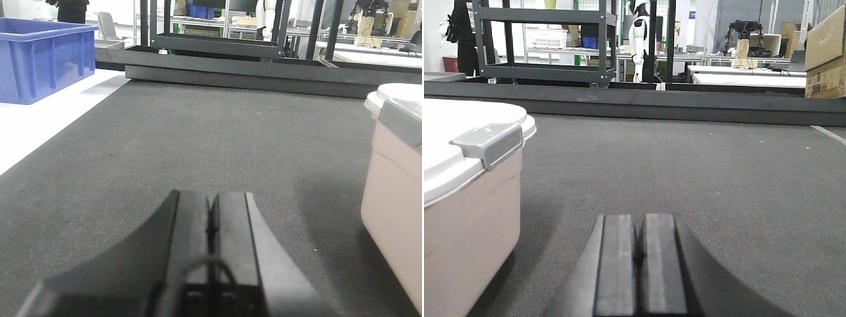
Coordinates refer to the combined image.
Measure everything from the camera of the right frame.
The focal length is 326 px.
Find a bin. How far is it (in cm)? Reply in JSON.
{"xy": [463, 219], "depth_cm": 23.5}
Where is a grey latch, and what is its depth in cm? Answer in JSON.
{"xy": [487, 141], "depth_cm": 23.5}
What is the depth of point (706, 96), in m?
0.904
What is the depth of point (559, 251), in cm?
36.8
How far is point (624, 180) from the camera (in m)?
0.547
